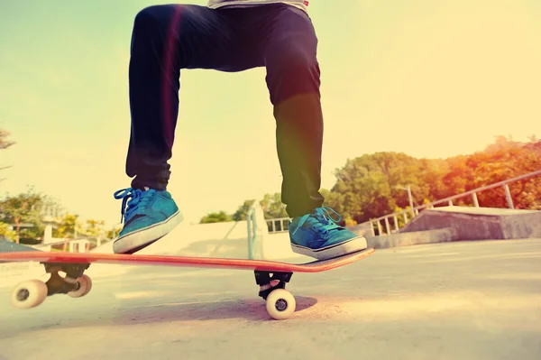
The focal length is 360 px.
Report the point-to-point distance between the skateboard truck at x=52, y=285 and the blue sneaker at x=323, y=235. I need it in inches. Round it. Just the number.
Answer:
21
What's the camera depth reading for the blue sneaker at x=323, y=235 in inches? Round it. Just the number.
Answer:
29
Is the skateboard truck at x=52, y=285 less than 40 in out from the lens? (yes/no)
Answer:
yes
From where this photo was taken, how far away is the point at x=296, y=170 in inches? Round it. Just the number.
Answer:
31
